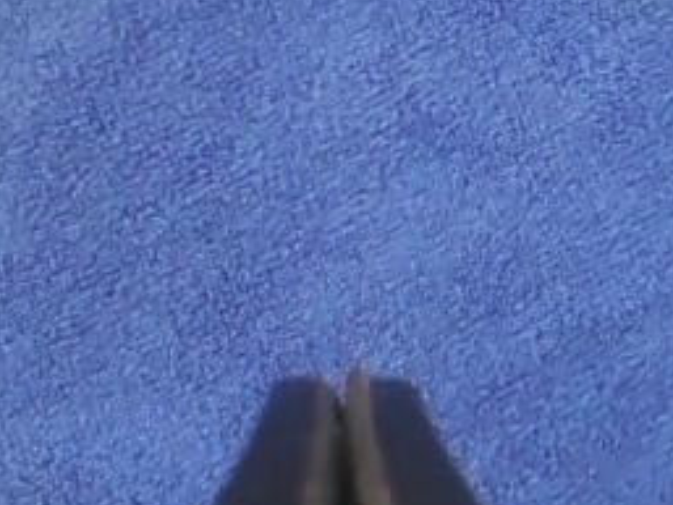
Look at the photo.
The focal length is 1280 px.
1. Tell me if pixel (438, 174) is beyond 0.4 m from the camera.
no
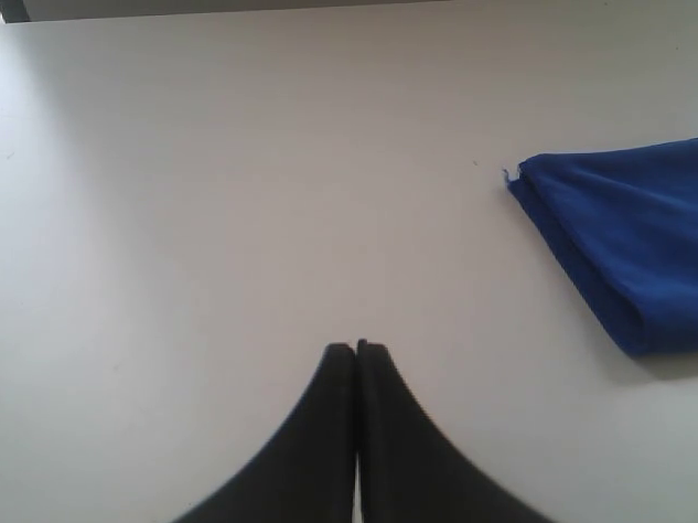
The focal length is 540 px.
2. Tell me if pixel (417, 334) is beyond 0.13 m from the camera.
yes
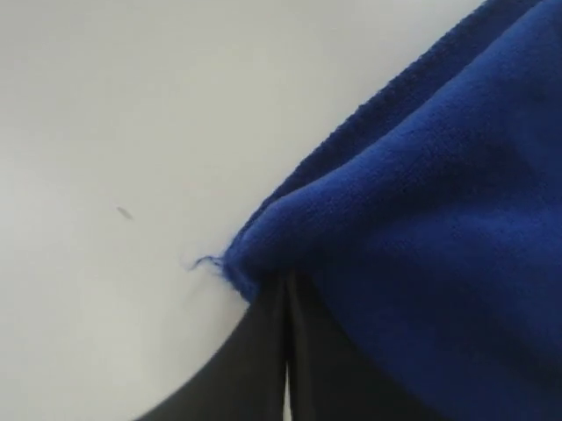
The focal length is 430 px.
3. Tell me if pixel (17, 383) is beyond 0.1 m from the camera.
yes
